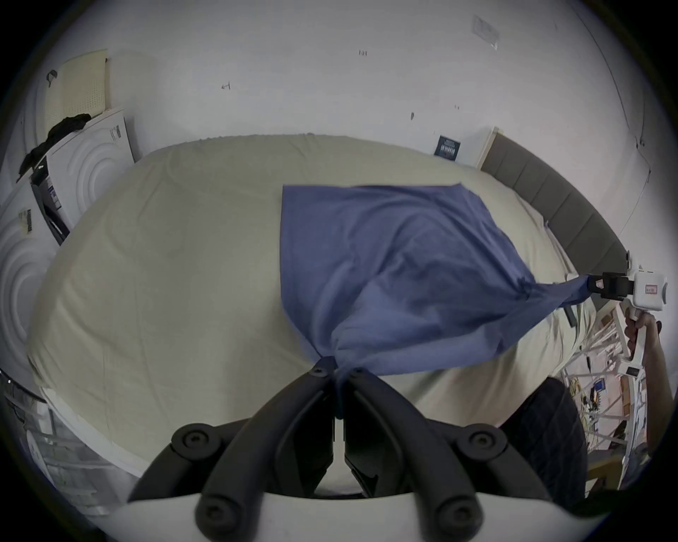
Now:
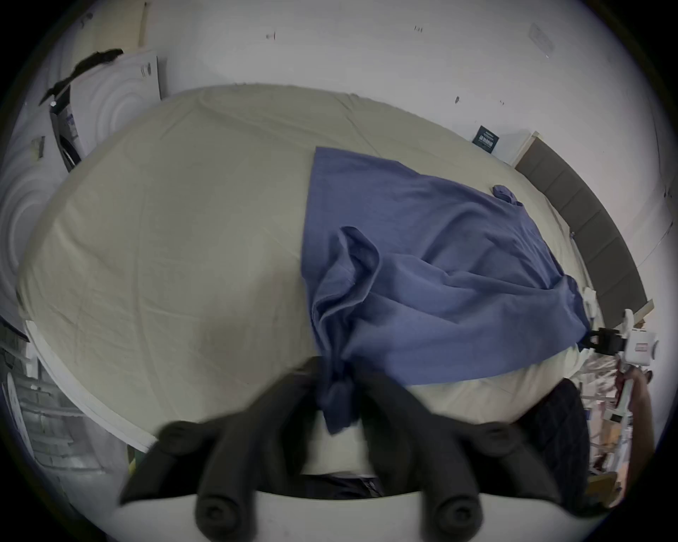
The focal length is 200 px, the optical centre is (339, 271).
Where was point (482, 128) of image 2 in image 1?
[442, 138]
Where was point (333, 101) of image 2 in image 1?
[289, 148]
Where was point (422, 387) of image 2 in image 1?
hidden
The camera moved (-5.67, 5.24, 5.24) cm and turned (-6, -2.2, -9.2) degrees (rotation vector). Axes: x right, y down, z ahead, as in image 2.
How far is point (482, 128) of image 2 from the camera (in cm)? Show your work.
Same point in image 1: (442, 138)
Lens distortion: too large to triangulate
Estimated depth ≈ 78.6 cm
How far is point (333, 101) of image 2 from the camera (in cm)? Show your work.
Same point in image 1: (289, 148)
Lens distortion: too large to triangulate
Estimated depth ≈ 50.7 cm
